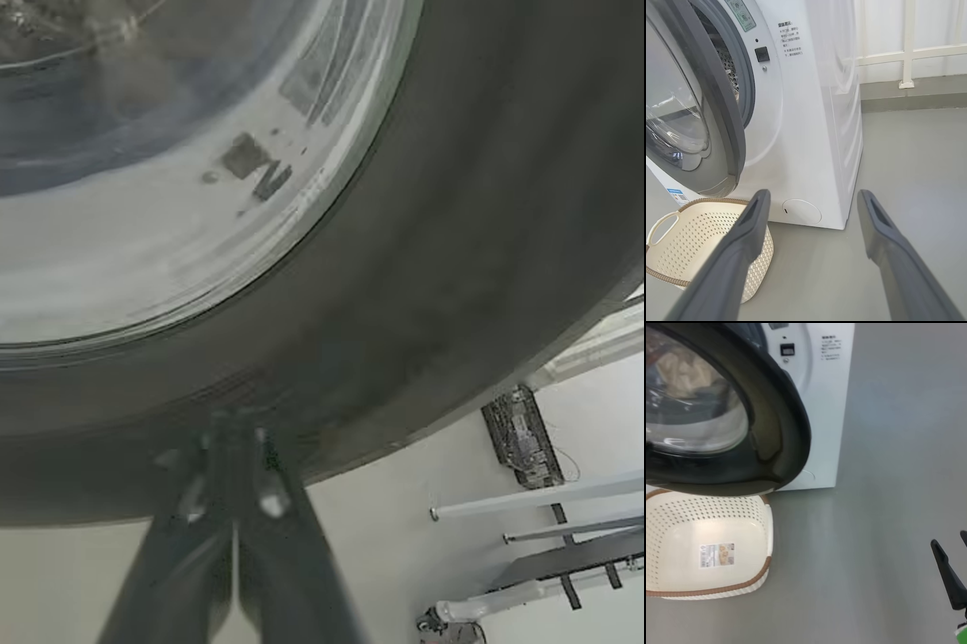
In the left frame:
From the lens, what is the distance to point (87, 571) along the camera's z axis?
70.5 centimetres

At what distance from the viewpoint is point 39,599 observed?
639 mm

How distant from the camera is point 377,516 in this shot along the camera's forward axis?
1374mm

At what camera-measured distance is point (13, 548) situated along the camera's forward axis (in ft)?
2.096
